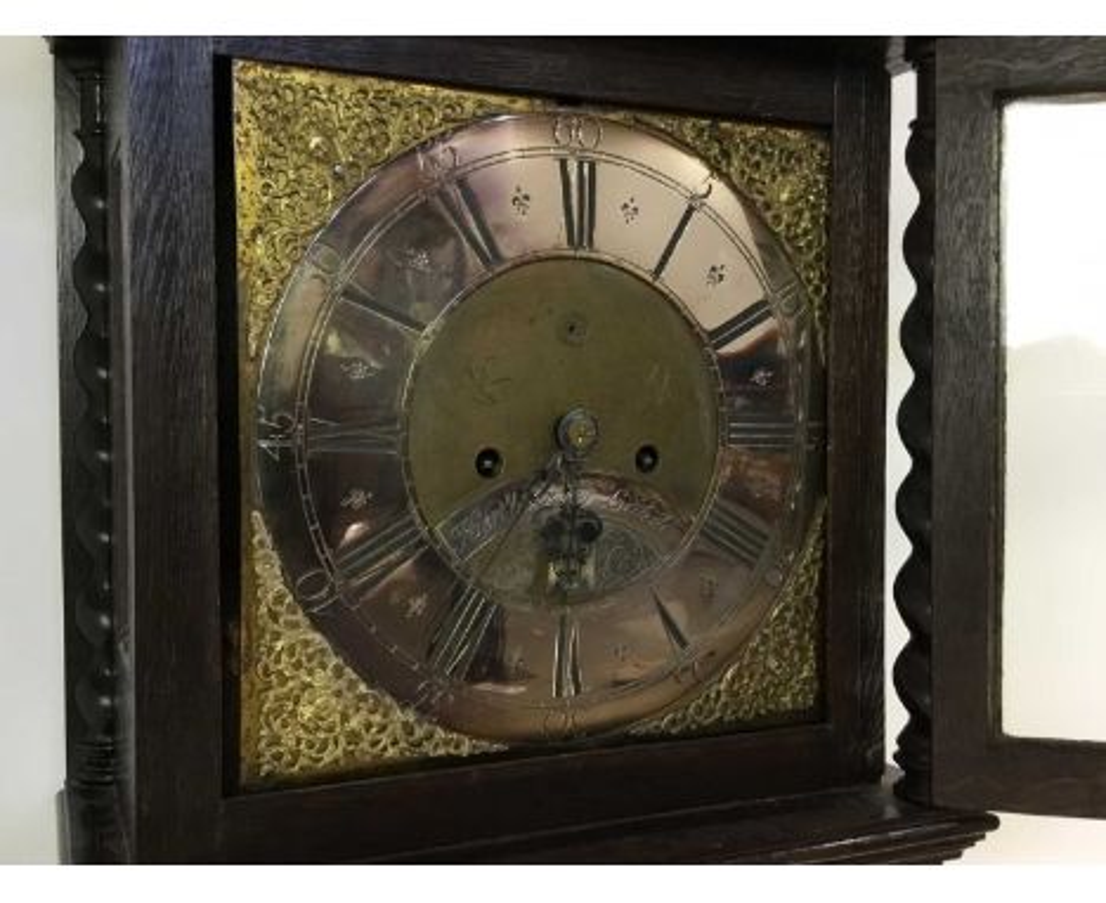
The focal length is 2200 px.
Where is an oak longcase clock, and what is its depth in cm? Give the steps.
Position in the image: (480, 450)
Edge pixels: (62, 138), (991, 826)
Size in the image = sqrt((991 - 62)**2 + (826 - 138)**2) = 1156 px
Real size ~ 46.9 cm
Depth = focal length * real size / size in the image = 2200 * 46.9 / 1156 = 89.3 cm
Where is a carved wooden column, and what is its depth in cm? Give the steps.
Position in the image: (83, 459)
Edge pixels: (76, 41), (90, 856)
Size in the image = sqrt((90 - 76)**2 + (856 - 41)**2) = 815 px
Real size ~ 36.6 cm
Depth = focal length * real size / size in the image = 2200 * 36.6 / 815 = 98.8 cm
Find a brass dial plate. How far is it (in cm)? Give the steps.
Position in the image: (263, 263)
Edge pixels: (433, 752), (469, 93)
Size in the image = sqrt((469 - 433)**2 + (752 - 93)**2) = 660 px
Real size ~ 26.0 cm
Depth = focal length * real size / size in the image = 2200 * 26.0 / 660 = 86.7 cm
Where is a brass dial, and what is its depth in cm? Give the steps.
Position in the image: (537, 426)
Edge pixels: (509, 738), (570, 114)
Size in the image = sqrt((570 - 509)**2 + (738 - 114)**2) = 627 px
Real size ~ 25.5 cm
Depth = focal length * real size / size in the image = 2200 * 25.5 / 627 = 89.5 cm
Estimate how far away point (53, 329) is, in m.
1.010
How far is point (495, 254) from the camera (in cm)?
88.2
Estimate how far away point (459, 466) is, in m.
0.881
